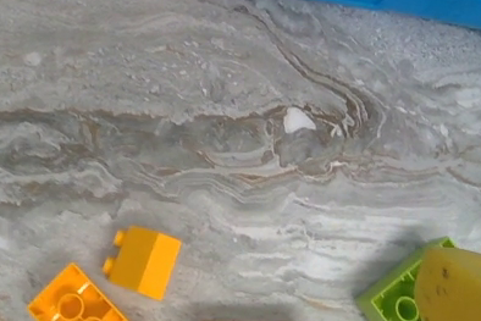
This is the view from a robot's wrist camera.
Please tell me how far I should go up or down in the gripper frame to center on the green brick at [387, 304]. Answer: Shift 14.6 centimetres down.
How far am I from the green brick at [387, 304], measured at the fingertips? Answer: 22.1 centimetres, roughly.
